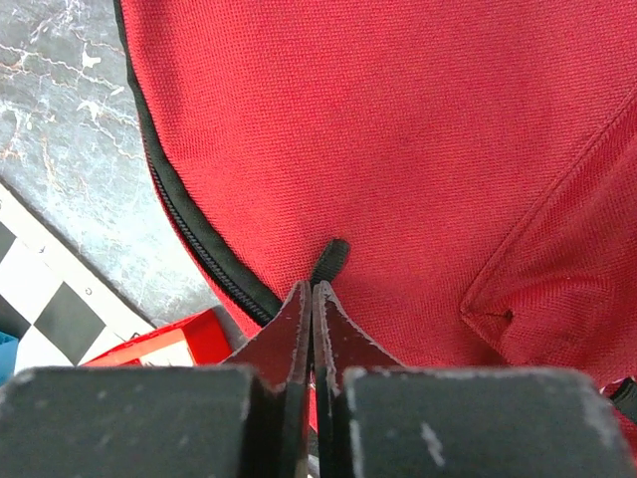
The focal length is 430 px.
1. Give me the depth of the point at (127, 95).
Approximately 22.1 cm.
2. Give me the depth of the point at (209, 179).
Approximately 14.6 cm.
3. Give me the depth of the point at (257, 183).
Approximately 14.4 cm.
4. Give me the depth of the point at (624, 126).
Approximately 13.8 cm.
